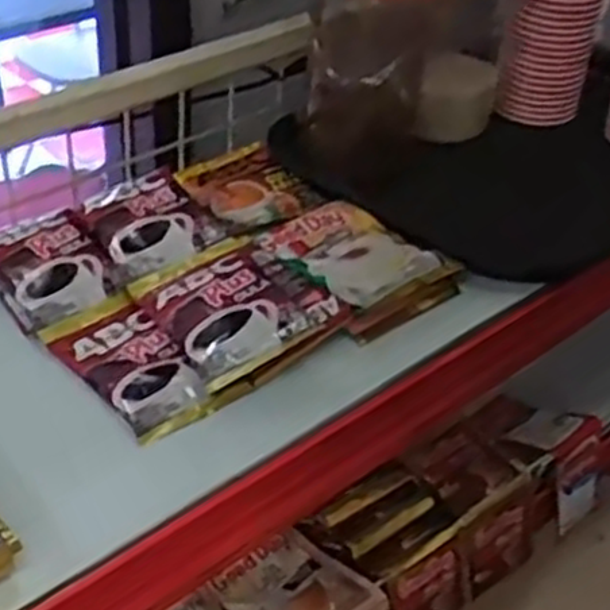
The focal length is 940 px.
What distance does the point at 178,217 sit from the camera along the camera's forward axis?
23.67 inches

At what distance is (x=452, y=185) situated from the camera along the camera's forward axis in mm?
835

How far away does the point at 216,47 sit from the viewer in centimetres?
68.2

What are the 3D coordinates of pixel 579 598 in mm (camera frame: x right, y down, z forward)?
(329, 353, 1140)

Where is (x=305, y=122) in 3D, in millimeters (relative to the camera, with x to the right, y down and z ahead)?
(0, -138, 722)

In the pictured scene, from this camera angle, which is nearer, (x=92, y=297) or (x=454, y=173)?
(x=92, y=297)

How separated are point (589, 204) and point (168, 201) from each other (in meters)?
0.459

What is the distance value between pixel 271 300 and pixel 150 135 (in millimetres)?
271

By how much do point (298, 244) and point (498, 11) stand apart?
29.0 cm

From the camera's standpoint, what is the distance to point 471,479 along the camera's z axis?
767 mm

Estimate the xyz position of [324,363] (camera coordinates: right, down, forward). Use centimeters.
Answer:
(1.1, 3.5, 56.0)

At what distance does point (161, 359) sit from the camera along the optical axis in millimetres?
532

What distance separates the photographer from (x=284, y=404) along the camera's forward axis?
54.0 centimetres

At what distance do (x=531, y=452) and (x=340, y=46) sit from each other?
359 millimetres

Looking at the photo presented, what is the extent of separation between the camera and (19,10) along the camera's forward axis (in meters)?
2.117

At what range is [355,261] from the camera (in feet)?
1.928

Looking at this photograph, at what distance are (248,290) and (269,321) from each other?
0.031 metres

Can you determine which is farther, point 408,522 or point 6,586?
point 408,522

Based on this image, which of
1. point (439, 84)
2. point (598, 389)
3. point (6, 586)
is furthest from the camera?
point (598, 389)

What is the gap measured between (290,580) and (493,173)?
0.393 m

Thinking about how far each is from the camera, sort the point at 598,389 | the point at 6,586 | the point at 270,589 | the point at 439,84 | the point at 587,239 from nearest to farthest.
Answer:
the point at 6,586 → the point at 270,589 → the point at 439,84 → the point at 587,239 → the point at 598,389

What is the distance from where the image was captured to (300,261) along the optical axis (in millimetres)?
603

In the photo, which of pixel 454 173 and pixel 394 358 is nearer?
pixel 394 358
